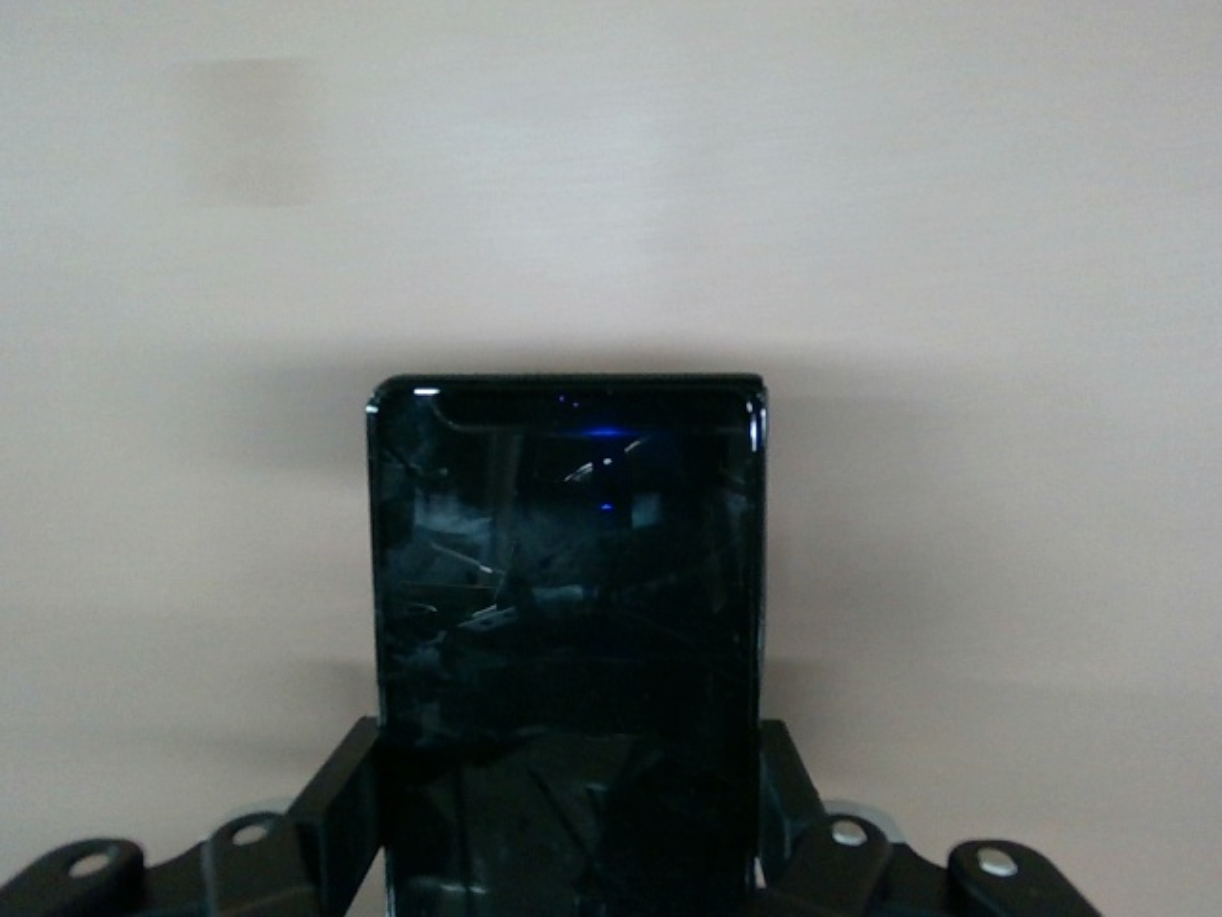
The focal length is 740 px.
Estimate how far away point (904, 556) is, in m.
0.18
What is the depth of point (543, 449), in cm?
12.7
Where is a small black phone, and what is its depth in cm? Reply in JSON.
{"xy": [569, 520], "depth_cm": 12.8}
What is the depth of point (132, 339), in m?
0.17
